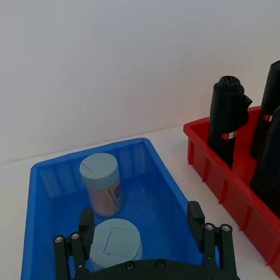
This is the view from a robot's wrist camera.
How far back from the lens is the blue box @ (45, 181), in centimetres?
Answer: About 32 cm
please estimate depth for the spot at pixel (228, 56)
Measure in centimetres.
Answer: About 45 cm
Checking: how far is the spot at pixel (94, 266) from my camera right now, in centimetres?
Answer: About 19 cm
